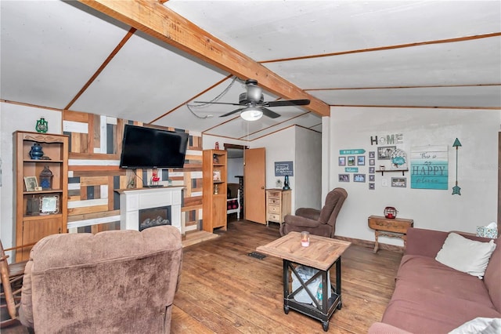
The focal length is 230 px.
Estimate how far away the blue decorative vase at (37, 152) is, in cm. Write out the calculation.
Edge pixels: (36, 142), (36, 159)
Physical size ≈ 21.8 cm
Apparent size = 159 - 142 = 17 px
Distance from the camera = focal length × physical size / apparent size = 230 × 21.8 / 17 = 294.9 cm
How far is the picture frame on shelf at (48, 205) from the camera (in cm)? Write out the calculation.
Edge pixels: (40, 205), (59, 205)
Physical size ≈ 25.6 cm
Apparent size = 59 - 40 = 19 px
Distance from the camera = focal length × physical size / apparent size = 230 × 25.6 / 19 = 309.9 cm
